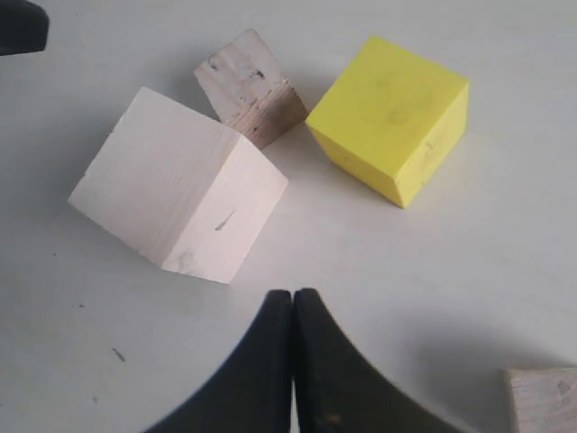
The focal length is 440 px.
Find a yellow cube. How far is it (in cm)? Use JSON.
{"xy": [389, 119], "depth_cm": 22.6}
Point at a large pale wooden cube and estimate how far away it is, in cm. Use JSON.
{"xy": [177, 184], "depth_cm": 23.7}
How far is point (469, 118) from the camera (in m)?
0.274
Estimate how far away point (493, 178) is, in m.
0.259
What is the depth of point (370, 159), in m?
0.224
